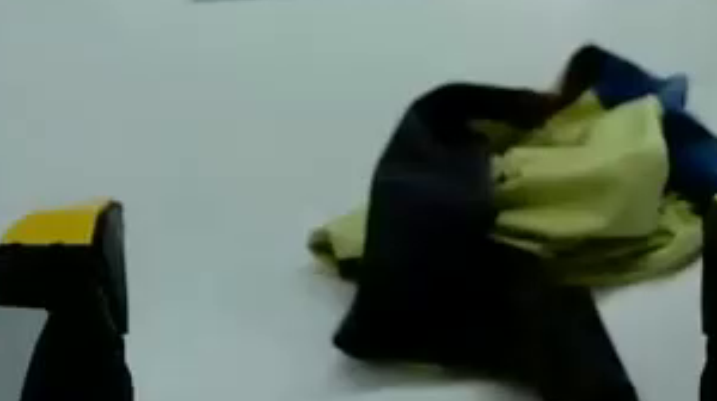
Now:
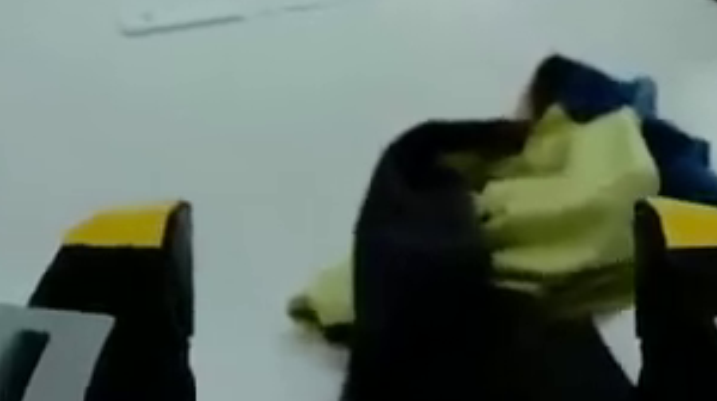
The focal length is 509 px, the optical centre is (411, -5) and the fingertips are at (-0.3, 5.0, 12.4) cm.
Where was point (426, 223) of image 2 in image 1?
[443, 176]
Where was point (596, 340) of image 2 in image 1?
[591, 307]
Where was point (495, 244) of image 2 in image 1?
[506, 203]
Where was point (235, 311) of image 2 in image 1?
[258, 243]
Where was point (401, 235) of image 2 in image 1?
[418, 184]
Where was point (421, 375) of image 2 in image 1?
[421, 314]
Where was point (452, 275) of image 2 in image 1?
[462, 227]
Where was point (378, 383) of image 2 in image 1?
[378, 319]
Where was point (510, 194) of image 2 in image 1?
[527, 160]
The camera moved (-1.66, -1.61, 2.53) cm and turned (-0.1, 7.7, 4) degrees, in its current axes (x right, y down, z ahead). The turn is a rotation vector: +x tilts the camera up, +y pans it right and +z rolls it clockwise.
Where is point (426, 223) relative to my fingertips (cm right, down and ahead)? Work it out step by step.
In image 1: (443, 176)
Lens distortion: too large to triangulate
Estimated depth ~ 20.0 cm
Right of the camera ~ 0.7 cm
Down from the camera ~ 9.7 cm
From the fingertips = (right, down, depth) - fingertips = (0.7, 9.7, 20.0) - (-0.3, 5.0, 12.4) = (1.0, 4.7, 7.6) cm
If I closed now, would that point be between the fingertips? no
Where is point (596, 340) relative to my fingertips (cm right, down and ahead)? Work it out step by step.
In image 1: (591, 307)
Lens distortion: noticeable, but triangulation still works here
Corrected for the turn = (591, 307) rotated by (0.1, -7.7, -4) degrees = (537, 283)
Shift in x = 537 - 596 = -59 px
Pixels from centre = 537 - 411 = 126 px
Depth = (focal length * move right - pixels from centre * move ahead) / shift = (509 * (-1.66) - 126 * 2.53) / (-59) = (-844.94 - 318.78) / (-59) = -1163.72 / (-59) = 19.7 cm
Right of the camera ~ 9.2 cm
Down from the camera ~ 17.1 cm
From the fingertips = (right, down, depth) - fingertips = (9.2, 17.1, 19.7) - (-0.3, 5.0, 12.4) = (9.5, 12.1, 7.3) cm
If I closed now, would that point be between the fingertips? no
